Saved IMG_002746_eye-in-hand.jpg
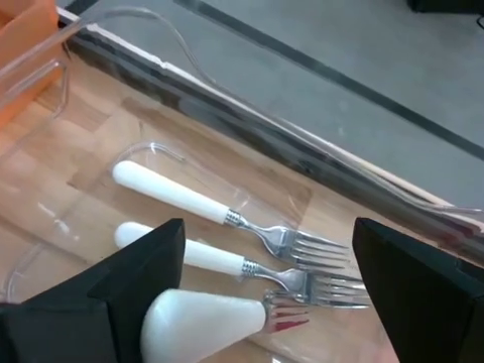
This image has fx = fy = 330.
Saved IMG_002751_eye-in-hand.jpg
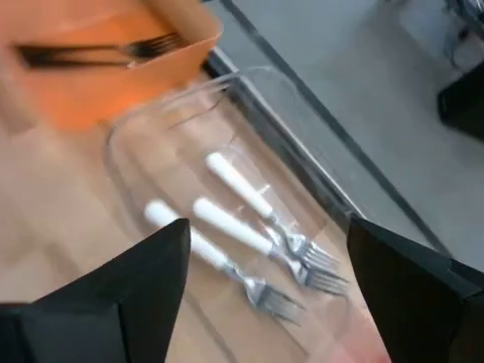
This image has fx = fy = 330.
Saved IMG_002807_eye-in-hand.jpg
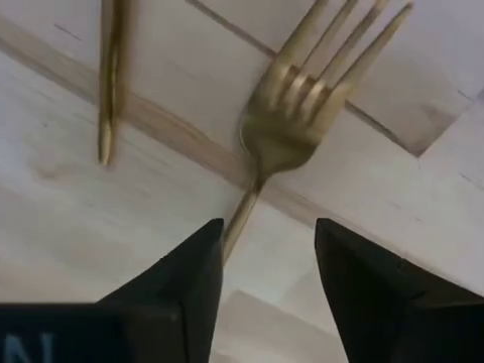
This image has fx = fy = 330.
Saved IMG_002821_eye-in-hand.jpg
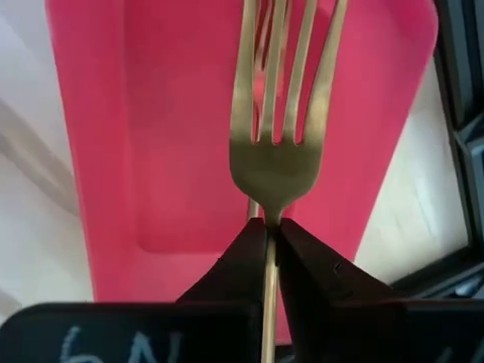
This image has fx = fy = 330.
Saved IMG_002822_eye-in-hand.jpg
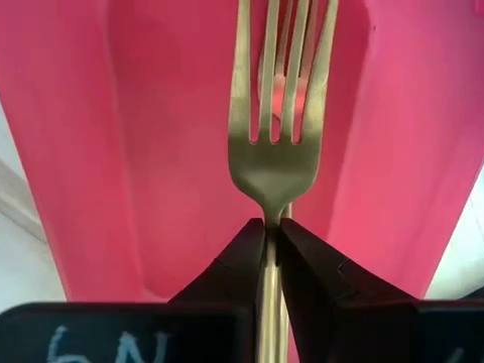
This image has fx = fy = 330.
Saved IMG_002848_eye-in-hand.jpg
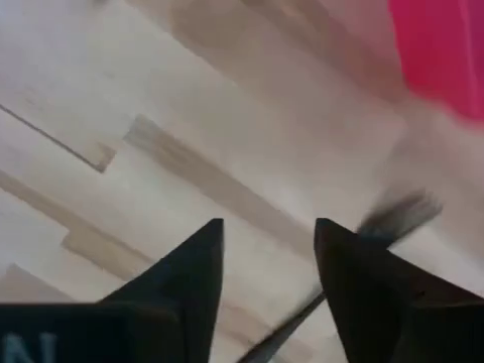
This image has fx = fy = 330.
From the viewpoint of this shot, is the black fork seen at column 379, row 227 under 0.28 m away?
Yes.

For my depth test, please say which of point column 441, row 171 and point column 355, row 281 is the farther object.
Point column 441, row 171 is the farther one.

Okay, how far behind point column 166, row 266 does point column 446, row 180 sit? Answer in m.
Close to 0.117 m.

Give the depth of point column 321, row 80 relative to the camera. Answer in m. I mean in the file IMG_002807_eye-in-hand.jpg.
0.100 m.

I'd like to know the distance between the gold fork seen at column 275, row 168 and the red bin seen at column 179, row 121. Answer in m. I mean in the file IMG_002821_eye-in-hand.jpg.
It's about 0.104 m.

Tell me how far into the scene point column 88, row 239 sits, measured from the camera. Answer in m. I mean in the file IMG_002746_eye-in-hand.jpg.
About 0.217 m from the camera.

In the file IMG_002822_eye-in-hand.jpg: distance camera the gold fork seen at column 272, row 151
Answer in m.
It's about 0.104 m away.

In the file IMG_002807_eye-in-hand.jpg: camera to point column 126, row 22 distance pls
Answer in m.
Estimated at 0.097 m.

